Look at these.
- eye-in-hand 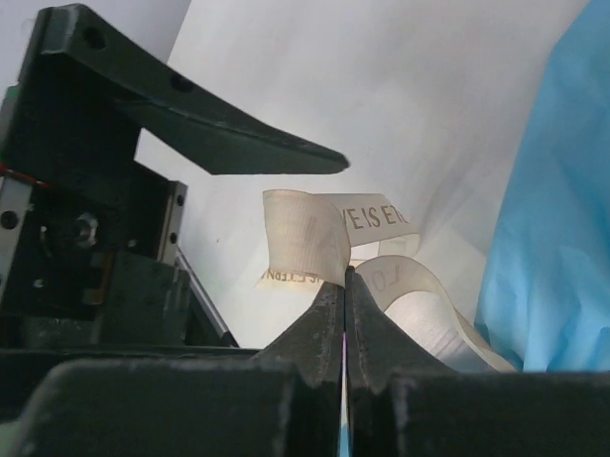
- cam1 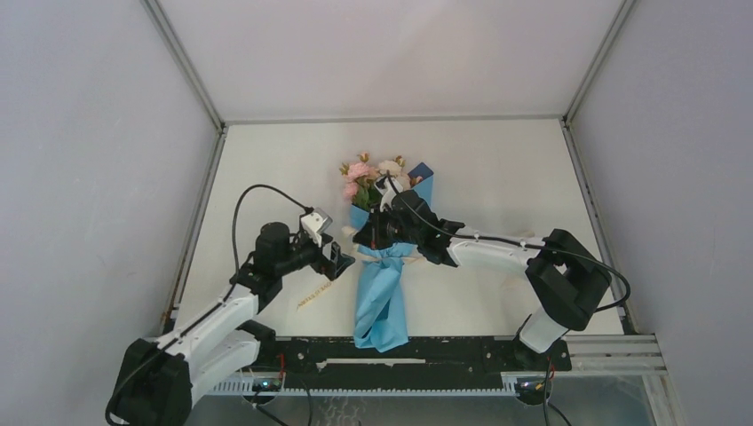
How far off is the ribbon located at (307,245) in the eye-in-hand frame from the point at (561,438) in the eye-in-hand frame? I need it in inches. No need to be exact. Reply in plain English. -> Going straight from the point at (561,438) in the eye-in-hand frame to the ribbon located at (307,245) in the eye-in-hand frame covers 4 inches.
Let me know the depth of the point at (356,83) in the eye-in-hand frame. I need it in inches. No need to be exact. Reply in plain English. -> The depth of the point at (356,83) in the eye-in-hand frame is 12 inches.
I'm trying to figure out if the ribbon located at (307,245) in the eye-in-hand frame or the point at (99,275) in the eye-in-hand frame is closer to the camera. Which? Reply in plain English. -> When the ribbon located at (307,245) in the eye-in-hand frame and the point at (99,275) in the eye-in-hand frame are compared by distance to the camera, the closer is the ribbon located at (307,245) in the eye-in-hand frame.
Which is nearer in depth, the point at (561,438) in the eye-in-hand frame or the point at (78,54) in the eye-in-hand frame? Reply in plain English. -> Looking at the point at (561,438) in the eye-in-hand frame and the point at (78,54) in the eye-in-hand frame, what sits nearer the lens is the point at (561,438) in the eye-in-hand frame.
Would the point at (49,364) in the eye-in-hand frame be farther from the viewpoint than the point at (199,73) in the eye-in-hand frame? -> nope
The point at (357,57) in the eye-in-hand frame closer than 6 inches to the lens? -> nope
